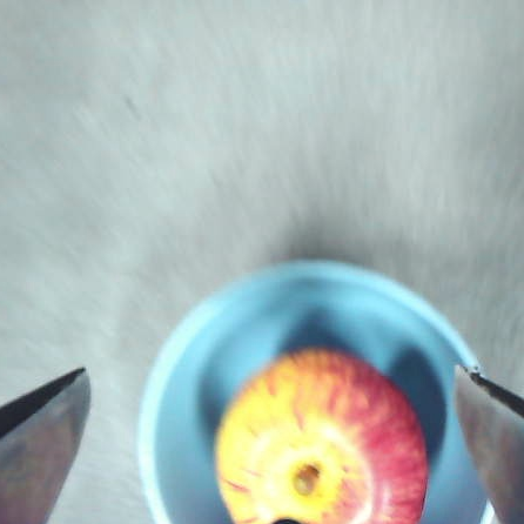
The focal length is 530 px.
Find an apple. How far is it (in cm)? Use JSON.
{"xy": [323, 451], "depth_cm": 16.8}
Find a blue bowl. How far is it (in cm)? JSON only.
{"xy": [189, 411], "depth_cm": 20.8}
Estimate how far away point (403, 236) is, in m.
0.236
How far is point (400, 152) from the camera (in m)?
0.238
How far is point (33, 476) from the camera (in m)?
0.101
